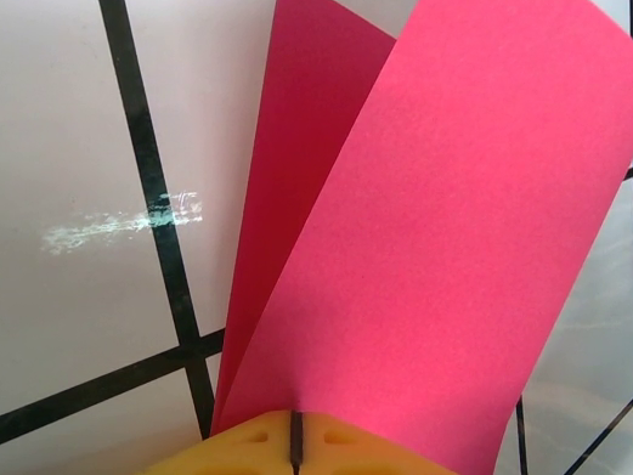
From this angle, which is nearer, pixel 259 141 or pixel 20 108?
pixel 20 108

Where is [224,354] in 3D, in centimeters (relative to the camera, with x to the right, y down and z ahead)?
(-1.7, 2.1, 8.5)

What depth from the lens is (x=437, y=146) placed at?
3.76 inches

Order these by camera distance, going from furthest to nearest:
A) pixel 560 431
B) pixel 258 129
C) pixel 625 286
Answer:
pixel 625 286 > pixel 560 431 > pixel 258 129

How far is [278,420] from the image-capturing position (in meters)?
0.08

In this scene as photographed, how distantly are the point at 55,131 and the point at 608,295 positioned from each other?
0.20 m

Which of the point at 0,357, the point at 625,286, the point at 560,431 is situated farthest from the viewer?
the point at 625,286

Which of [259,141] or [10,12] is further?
[259,141]

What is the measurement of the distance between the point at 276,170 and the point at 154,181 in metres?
0.02

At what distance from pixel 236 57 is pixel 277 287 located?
0.04 m

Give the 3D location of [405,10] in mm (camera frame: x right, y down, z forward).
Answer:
(20, -51, 112)

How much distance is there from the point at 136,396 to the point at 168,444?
1.1 cm

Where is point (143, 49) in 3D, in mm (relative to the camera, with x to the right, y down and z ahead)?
(-27, -29, 74)

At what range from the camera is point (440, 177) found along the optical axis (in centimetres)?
9.7

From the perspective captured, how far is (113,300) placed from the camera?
7.2 cm

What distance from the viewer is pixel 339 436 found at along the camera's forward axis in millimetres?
79

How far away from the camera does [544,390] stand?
16.2 cm

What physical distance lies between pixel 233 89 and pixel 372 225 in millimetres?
35

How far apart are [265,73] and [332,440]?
0.07 metres

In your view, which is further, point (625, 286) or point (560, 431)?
point (625, 286)

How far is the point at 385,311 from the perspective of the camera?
97 millimetres

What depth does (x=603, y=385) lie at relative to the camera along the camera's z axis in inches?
7.56

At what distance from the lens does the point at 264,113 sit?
0.09 meters
